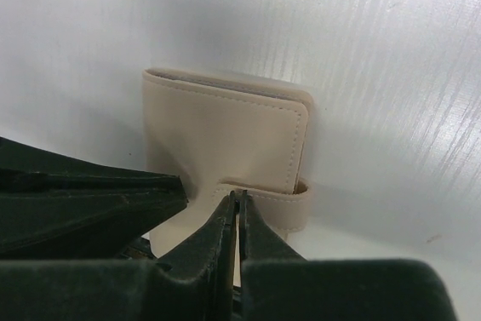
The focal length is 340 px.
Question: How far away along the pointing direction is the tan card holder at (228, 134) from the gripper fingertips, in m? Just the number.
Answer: 0.021

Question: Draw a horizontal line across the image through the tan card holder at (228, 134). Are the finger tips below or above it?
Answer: below

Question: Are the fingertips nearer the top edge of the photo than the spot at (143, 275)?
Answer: yes

